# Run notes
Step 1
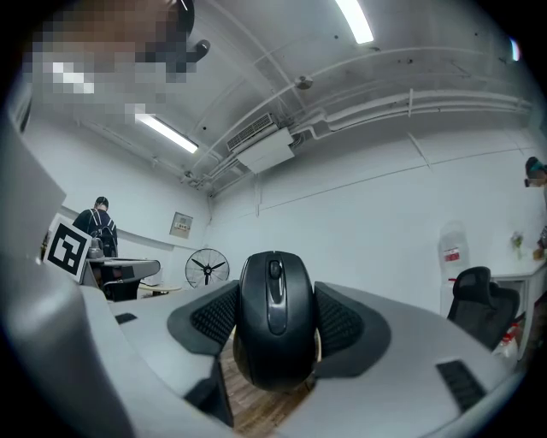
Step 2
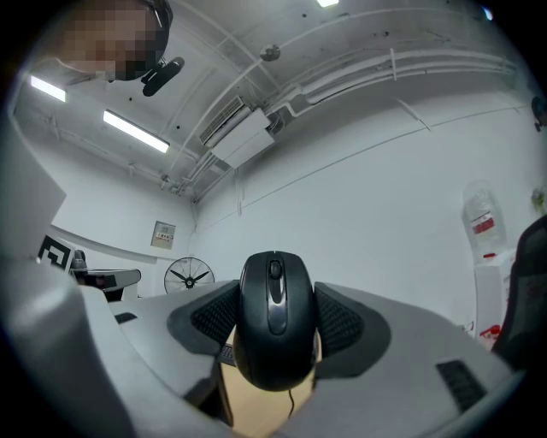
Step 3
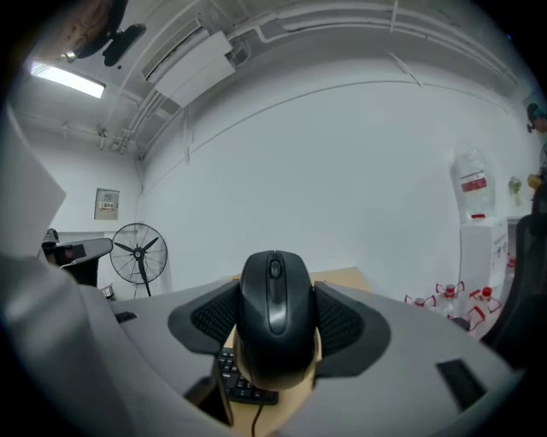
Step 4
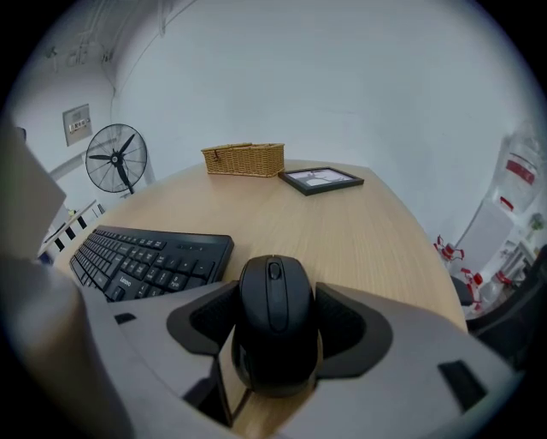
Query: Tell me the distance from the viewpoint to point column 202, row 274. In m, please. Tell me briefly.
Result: Looks like 0.10m.
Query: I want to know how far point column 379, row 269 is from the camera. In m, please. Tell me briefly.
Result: 0.12m, roughly.
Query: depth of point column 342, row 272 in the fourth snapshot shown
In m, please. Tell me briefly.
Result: Maybe 0.13m.
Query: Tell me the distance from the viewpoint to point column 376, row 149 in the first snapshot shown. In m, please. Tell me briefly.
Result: 1.38m, roughly.
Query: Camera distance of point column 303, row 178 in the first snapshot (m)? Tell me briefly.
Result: 1.94m, roughly.
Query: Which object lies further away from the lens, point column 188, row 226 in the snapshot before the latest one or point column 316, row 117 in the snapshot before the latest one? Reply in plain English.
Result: point column 188, row 226 in the snapshot before the latest one
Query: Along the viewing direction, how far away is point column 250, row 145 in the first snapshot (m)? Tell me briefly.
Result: Around 1.86m.
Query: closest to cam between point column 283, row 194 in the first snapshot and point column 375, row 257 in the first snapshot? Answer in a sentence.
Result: Pretty sure it's point column 375, row 257 in the first snapshot.
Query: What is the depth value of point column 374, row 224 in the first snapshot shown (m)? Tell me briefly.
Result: 1.18m.
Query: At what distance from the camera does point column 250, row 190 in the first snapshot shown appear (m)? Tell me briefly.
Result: 2.60m, roughly.
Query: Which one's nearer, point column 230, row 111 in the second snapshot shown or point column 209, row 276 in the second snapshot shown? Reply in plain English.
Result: Point column 230, row 111 in the second snapshot shown, I think.
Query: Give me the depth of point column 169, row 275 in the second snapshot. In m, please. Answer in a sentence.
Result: Point column 169, row 275 in the second snapshot sits about 1.50m away.
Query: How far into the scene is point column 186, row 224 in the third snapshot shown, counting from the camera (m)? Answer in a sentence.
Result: It's roughly 1.21m from the lens.
